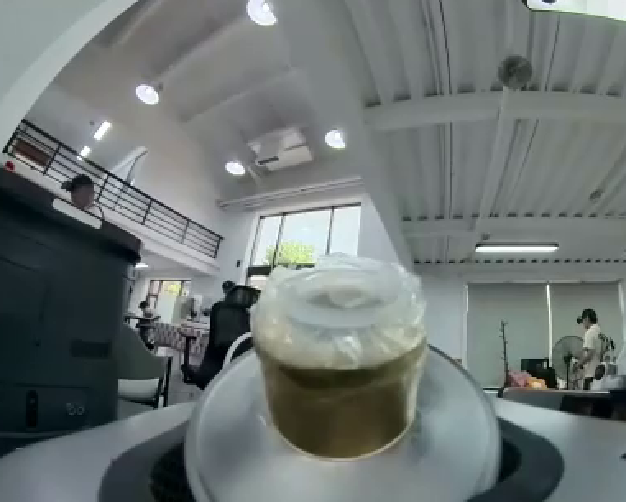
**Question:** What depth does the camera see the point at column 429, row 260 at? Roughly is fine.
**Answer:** around 15 ft

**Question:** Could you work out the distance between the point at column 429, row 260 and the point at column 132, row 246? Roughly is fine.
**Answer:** around 16 ft

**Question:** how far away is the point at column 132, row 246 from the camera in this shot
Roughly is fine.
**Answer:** around 2 ft

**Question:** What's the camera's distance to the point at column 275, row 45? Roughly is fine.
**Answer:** around 13 ft

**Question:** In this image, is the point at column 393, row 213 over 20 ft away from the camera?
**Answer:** no

